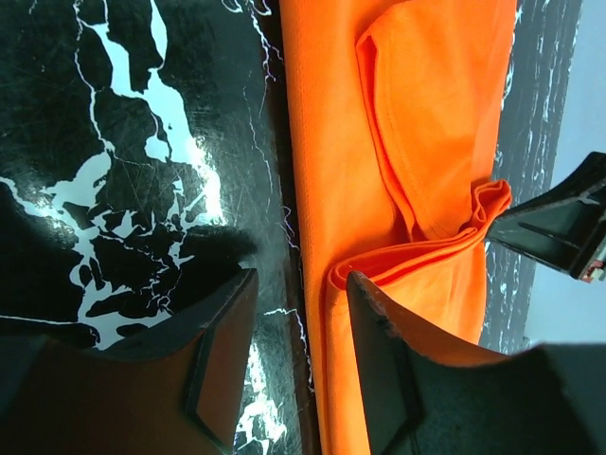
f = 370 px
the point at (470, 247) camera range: 23.4 cm
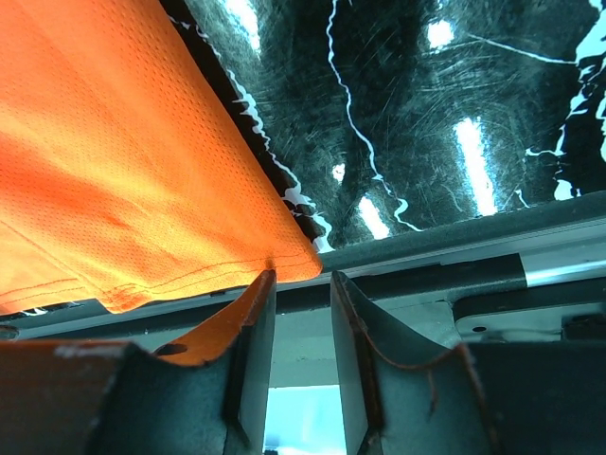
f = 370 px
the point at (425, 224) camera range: 13.3 cm
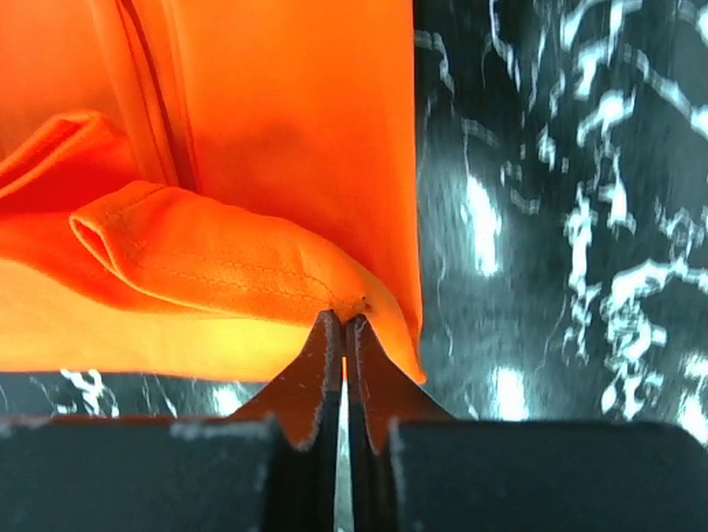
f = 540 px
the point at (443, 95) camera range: 20.9 cm
